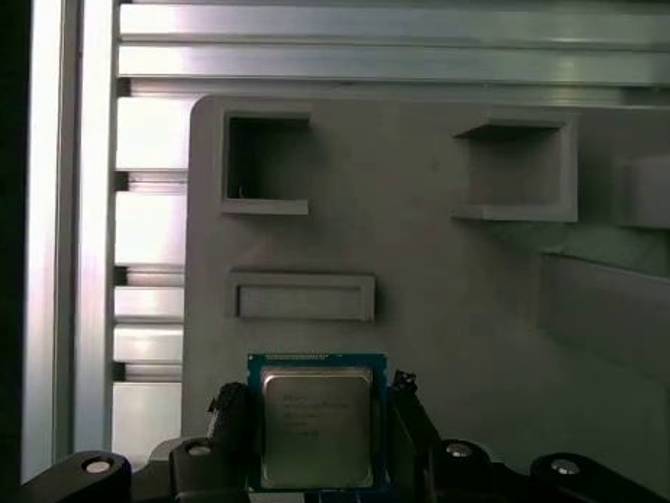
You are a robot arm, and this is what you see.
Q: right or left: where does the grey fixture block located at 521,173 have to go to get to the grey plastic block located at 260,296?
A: Left.
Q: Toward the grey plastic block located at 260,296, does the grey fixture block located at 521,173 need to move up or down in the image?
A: Down.
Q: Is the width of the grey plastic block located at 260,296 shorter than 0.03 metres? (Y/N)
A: Y.
